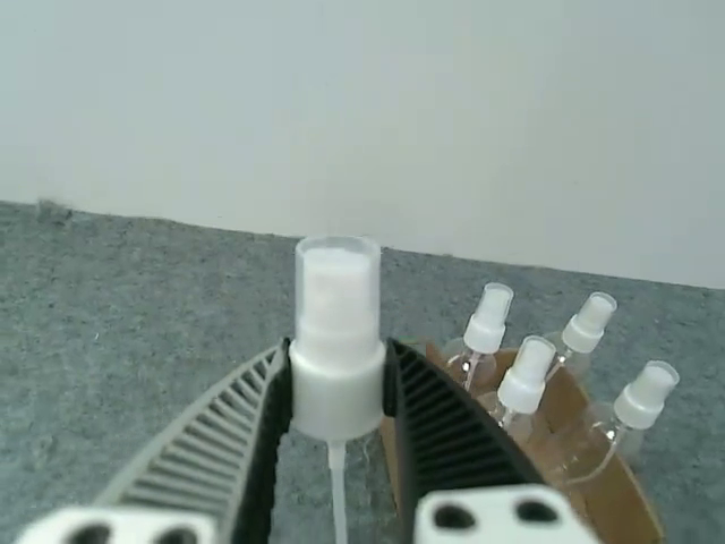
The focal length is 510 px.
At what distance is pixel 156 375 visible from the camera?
34.4 cm

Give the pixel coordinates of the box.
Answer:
(617,499)

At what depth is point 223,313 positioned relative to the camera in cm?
40.3

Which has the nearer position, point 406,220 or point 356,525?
point 356,525

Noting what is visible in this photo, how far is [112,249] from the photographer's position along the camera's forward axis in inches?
16.74

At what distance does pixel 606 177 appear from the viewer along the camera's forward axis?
1.658 feet

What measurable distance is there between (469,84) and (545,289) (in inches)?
8.62

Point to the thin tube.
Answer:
[338,499]

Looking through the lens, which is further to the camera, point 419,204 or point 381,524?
point 419,204

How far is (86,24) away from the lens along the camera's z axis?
0.404 m

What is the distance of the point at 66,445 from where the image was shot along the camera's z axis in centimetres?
29.5

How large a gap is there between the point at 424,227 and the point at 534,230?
11.7 centimetres

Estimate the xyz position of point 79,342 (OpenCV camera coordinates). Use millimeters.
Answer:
(-186, 51, 353)

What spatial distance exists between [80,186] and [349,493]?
37.0 cm

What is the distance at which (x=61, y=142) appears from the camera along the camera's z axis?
0.455m

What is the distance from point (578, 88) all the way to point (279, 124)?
0.862ft

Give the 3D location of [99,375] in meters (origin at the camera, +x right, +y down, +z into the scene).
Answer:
(-0.164, 0.070, 0.335)

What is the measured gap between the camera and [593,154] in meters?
0.489
